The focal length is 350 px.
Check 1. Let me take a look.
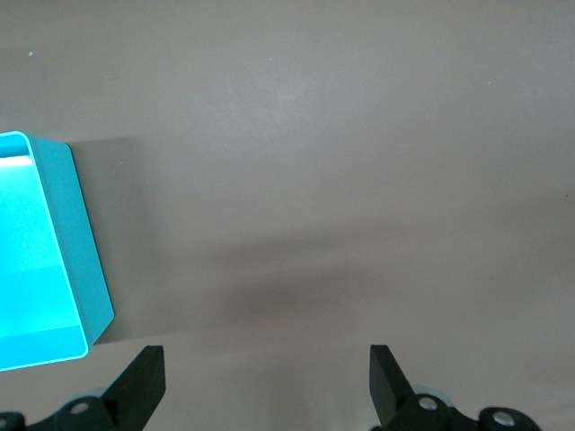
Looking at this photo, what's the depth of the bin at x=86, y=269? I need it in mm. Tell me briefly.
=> I'd estimate 521 mm.
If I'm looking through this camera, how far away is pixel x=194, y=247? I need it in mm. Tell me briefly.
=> I'd say 574 mm.
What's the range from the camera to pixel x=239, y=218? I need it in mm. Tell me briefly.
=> The camera is 566 mm from pixel x=239, y=218.
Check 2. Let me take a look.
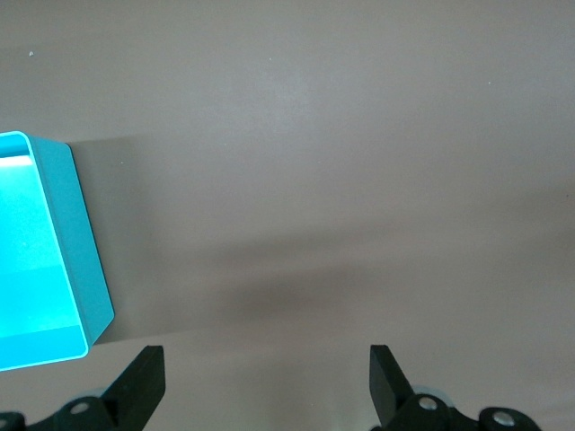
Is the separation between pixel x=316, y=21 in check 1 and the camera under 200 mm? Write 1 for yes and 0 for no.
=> 0
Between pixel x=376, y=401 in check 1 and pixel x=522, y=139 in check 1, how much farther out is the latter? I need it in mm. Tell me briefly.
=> I'd say 414 mm.
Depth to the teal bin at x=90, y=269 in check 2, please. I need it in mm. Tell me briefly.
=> Approximately 536 mm.
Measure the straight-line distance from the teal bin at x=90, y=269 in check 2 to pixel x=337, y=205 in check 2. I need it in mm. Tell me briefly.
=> Estimated: 400 mm.
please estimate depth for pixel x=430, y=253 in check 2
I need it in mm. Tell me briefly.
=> It's about 583 mm away.
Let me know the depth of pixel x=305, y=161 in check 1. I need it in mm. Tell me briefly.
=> Approximately 551 mm.
